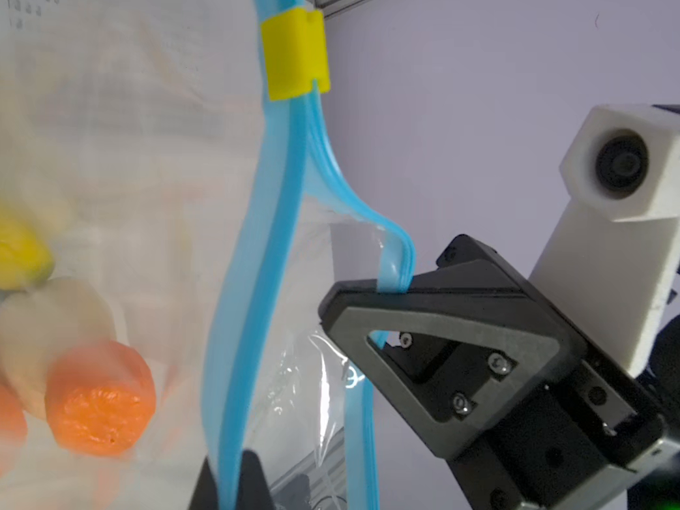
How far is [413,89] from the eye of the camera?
77.4 cm

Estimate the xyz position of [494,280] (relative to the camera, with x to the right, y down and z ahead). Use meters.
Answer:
(0.058, 0.009, 0.195)

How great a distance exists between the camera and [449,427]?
0.189 metres

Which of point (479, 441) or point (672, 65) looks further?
point (672, 65)

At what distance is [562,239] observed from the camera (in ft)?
0.678

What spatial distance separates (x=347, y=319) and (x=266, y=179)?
92 mm

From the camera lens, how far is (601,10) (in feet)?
2.148

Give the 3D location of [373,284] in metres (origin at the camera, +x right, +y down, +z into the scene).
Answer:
(0.010, 0.010, 0.173)

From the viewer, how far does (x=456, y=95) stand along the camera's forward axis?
74.6cm

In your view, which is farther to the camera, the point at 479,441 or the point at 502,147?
the point at 502,147

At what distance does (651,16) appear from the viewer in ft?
2.082

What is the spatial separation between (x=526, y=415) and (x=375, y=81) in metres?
0.700

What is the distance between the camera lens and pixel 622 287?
0.186 m

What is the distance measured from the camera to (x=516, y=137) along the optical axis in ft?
2.357

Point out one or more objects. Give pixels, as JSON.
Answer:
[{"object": "zipper", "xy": [259, 250]}]

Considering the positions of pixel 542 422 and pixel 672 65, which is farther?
pixel 672 65

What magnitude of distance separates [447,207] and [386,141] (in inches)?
5.81

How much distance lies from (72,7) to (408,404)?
1.436 feet
